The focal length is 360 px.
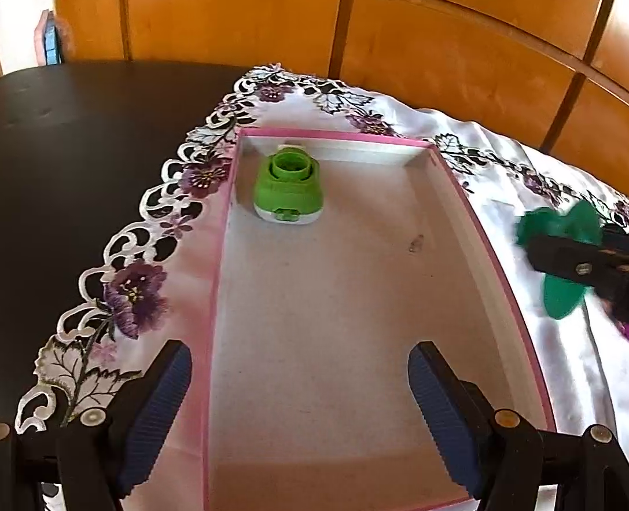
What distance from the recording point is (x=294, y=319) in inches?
8.51

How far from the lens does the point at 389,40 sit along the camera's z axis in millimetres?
442

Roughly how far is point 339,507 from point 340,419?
0.163ft

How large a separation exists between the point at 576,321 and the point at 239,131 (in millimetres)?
345

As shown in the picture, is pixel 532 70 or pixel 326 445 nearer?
pixel 326 445

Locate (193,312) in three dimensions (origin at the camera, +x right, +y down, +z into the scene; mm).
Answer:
(-75, 36, 211)

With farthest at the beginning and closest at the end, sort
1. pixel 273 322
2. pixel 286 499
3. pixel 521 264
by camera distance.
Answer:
pixel 521 264 > pixel 273 322 > pixel 286 499

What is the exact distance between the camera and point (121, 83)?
0.431 m

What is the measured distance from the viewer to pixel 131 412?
0.072m

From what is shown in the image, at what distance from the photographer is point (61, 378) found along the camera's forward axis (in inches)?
6.46

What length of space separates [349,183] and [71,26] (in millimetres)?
709

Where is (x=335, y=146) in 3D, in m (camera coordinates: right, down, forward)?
(0.020, -0.101, 0.319)

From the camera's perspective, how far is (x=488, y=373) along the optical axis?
8.03 inches

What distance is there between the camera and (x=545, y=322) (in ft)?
0.796

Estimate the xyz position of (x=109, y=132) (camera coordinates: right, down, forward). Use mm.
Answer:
(-232, -139, 338)

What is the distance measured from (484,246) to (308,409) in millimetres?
169

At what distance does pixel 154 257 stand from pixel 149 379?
0.167 meters

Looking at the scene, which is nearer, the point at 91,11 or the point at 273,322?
the point at 273,322

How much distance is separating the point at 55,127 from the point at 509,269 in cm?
53.3

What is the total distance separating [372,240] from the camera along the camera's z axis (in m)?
0.267

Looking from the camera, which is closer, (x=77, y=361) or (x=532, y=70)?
(x=77, y=361)

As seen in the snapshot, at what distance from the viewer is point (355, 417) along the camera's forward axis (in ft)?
0.591

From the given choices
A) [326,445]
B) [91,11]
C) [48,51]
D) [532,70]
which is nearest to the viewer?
[326,445]
